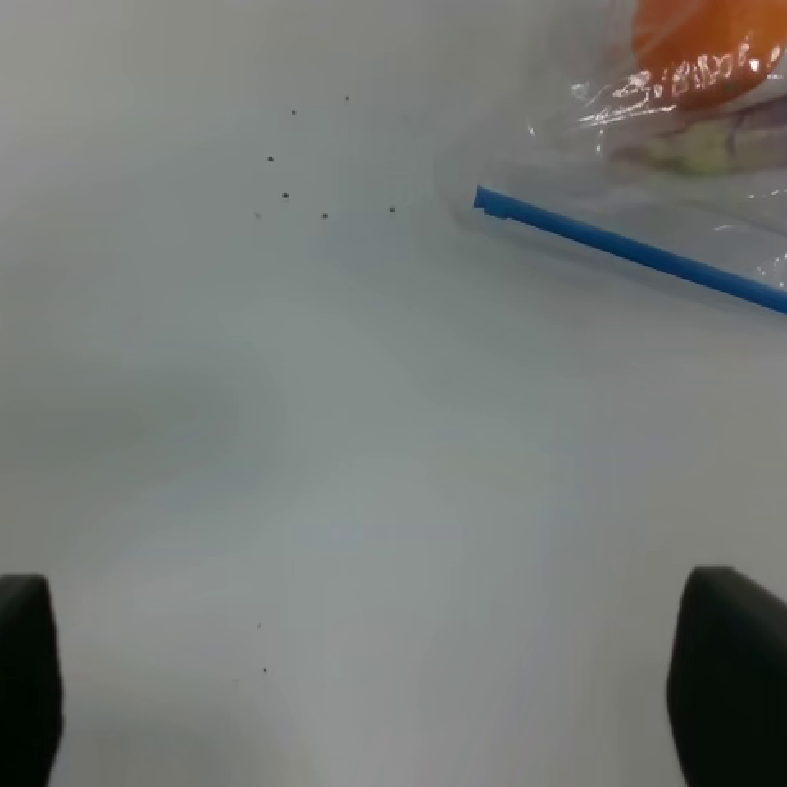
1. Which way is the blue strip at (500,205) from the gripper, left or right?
Right.
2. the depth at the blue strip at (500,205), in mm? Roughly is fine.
~507 millimetres.
